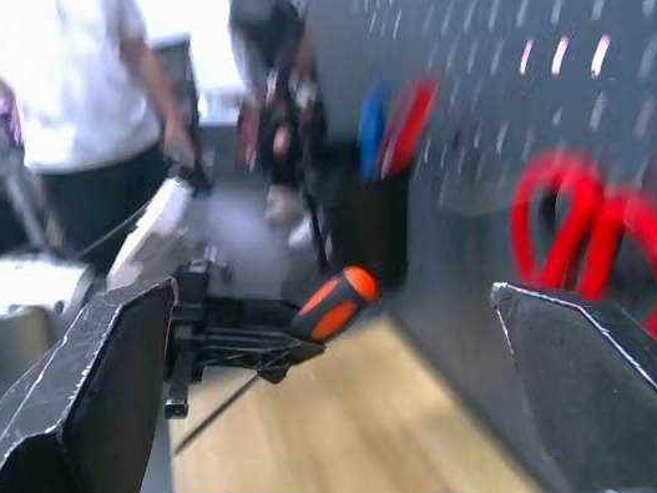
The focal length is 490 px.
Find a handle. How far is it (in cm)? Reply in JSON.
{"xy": [343, 298], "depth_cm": 28.8}
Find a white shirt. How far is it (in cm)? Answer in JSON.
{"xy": [51, 14], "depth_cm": 115.1}
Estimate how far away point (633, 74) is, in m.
0.210
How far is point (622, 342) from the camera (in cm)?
7.1
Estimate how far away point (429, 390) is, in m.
0.511
